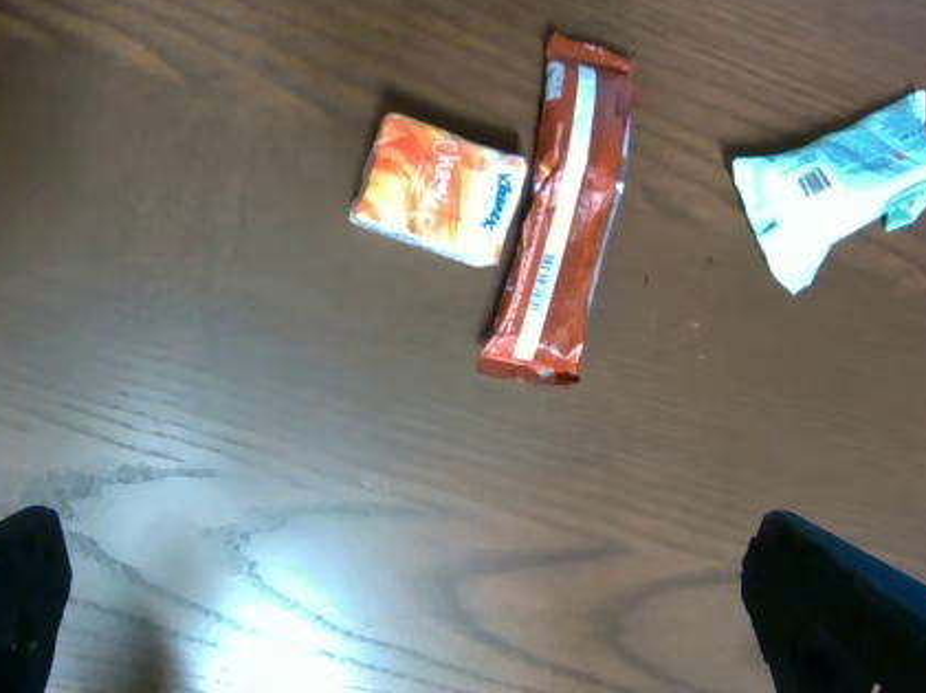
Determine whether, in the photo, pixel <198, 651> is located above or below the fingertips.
below
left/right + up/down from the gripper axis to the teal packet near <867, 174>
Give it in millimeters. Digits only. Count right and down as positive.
(240, 31)
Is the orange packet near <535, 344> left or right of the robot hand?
right
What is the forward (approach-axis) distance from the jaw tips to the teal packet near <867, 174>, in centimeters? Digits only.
28.6
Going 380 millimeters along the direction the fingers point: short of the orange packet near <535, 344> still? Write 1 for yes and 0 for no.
0
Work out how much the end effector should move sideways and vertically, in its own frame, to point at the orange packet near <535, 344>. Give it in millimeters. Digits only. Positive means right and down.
(65, 101)
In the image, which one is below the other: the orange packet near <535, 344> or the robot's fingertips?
the robot's fingertips
